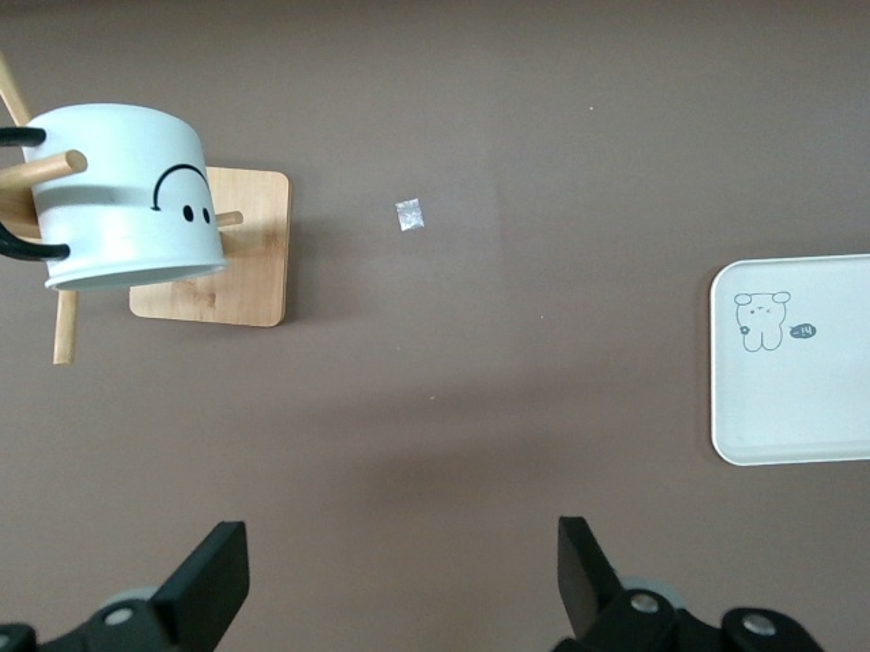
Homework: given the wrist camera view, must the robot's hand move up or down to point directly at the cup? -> up
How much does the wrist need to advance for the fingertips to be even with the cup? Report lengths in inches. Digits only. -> 4.5
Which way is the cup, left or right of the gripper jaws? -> left
